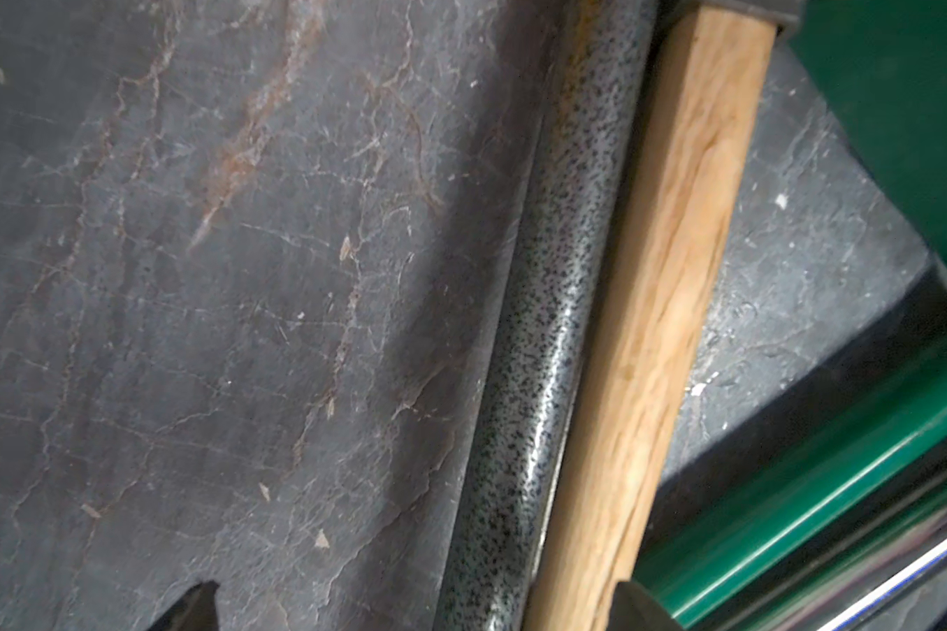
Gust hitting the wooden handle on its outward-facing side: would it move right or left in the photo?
left

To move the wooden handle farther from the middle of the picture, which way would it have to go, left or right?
right

